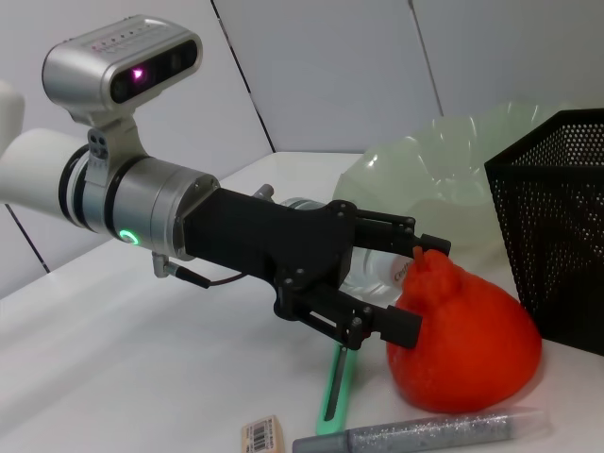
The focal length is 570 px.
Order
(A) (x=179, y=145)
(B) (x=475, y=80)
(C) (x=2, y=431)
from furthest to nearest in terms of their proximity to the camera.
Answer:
(A) (x=179, y=145) → (B) (x=475, y=80) → (C) (x=2, y=431)

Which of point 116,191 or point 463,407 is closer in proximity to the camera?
point 463,407

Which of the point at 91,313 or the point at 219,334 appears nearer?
the point at 219,334

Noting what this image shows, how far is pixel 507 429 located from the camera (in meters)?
0.271

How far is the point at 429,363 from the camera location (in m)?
0.290

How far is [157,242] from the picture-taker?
333 mm

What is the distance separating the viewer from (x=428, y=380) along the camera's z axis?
29.1cm

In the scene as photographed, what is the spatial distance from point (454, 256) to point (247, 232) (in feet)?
0.662

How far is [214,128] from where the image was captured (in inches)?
36.63

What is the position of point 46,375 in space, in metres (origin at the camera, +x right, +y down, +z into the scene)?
(-0.237, 0.134, 0.523)

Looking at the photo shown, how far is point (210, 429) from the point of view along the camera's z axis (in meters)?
0.366

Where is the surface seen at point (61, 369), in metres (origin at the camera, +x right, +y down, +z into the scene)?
(-0.224, 0.129, 0.525)

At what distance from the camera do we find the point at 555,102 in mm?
522

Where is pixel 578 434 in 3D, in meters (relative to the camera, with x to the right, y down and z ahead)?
(0.124, 0.095, 0.265)

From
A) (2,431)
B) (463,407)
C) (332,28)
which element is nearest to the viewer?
(463,407)

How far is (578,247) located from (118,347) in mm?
400

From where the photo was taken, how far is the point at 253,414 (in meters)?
0.364

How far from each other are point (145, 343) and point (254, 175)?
1.424 feet

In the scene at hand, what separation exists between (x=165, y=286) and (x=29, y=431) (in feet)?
0.666

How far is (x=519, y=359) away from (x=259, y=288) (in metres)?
0.283

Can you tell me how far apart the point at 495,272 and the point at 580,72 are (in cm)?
20.6

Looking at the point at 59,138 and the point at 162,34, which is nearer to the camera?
the point at 162,34

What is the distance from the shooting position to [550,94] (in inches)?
20.59
